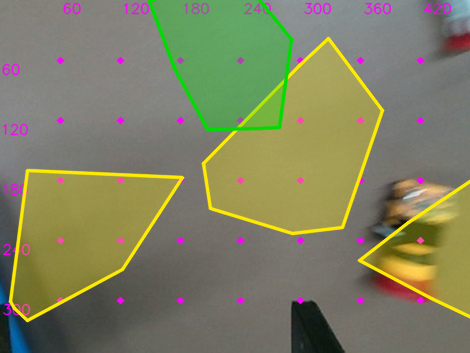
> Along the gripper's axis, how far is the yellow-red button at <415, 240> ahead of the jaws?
5.7 in
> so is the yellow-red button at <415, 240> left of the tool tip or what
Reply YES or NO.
NO
